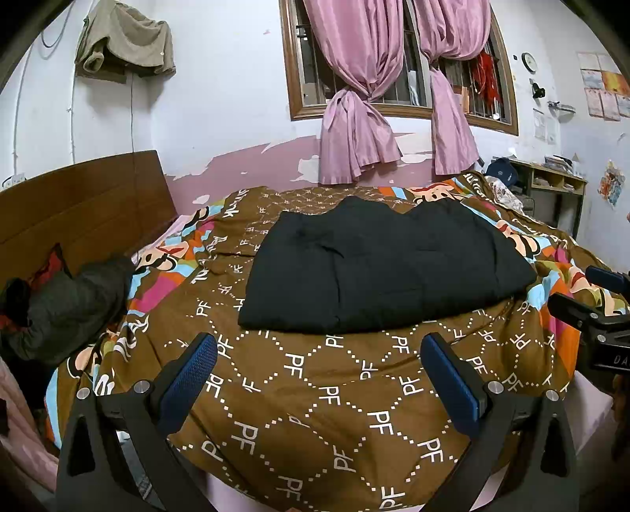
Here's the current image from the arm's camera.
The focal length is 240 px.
### Between the bedspread seen at column 315, row 410 and the black garment seen at column 378, row 272, what's the distance in mm?
About 203 mm

### I want to know how far point column 362, row 184 is from point column 380, row 179. Use mm.
About 118 mm

### Compare the black garment seen at column 378, row 272 with the bedspread seen at column 315, row 410: which one is closer to the camera?
The bedspread

### Estimate how far from the lens point column 330, row 162 is. Use mm.
About 1285 mm

### Can you tell if point column 380, row 179 is more than 3000 mm away from the camera? Yes or no?
No

### Can you tell if point column 301, row 138 is more than 900 mm away from the camera? Yes or no?
Yes

